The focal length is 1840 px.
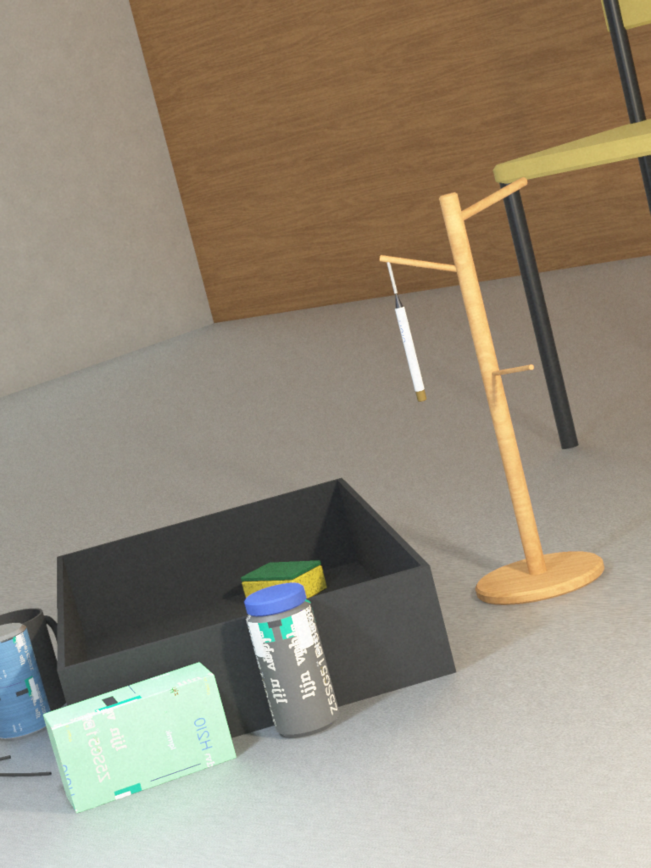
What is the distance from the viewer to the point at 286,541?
8.208 ft

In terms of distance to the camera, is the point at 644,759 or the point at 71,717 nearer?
the point at 644,759

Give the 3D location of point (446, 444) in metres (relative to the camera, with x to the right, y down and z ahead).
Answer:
(0.211, 0.018, 3.206)

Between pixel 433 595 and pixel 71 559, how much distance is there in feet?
2.31

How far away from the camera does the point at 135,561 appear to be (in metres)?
2.48

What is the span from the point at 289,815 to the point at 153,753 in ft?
0.71

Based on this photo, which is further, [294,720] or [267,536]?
[267,536]

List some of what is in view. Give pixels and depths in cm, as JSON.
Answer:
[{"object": "sponge", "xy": [286, 574], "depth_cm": 237.9}, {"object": "marker", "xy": [409, 350], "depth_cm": 216.5}]

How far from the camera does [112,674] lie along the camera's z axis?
6.192ft

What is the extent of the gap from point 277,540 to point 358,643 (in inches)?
23.32

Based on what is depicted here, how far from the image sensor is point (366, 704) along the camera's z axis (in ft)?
6.27

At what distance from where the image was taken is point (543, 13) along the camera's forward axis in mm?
5234

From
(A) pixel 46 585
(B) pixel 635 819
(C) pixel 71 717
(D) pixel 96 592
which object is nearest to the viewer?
(B) pixel 635 819

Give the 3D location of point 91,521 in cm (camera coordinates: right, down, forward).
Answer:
(-42.6, 15.9, 333.6)

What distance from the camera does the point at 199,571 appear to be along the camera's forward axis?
2490 mm

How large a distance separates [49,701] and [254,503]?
17.63 inches

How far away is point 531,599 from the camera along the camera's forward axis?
2121 mm

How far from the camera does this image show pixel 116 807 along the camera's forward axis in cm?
179.4
